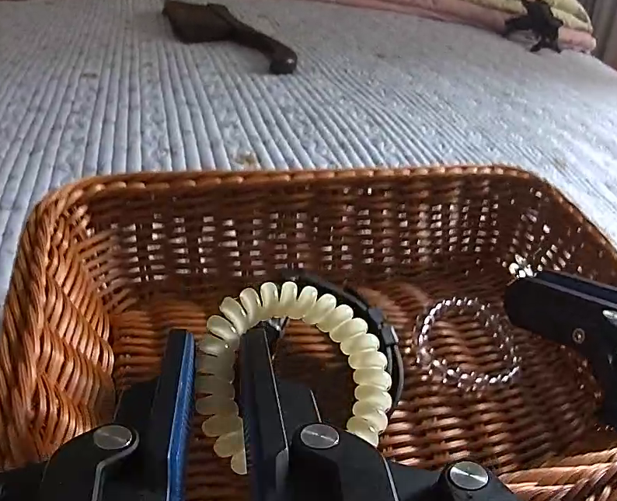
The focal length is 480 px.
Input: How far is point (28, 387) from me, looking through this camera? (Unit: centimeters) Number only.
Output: 11.6
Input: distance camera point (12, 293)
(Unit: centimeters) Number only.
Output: 14.1
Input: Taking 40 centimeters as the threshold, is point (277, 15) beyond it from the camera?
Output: Yes
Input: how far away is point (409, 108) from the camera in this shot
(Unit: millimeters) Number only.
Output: 503
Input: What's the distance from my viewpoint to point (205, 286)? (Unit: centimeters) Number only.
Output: 23.2
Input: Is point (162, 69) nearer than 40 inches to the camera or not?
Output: Yes
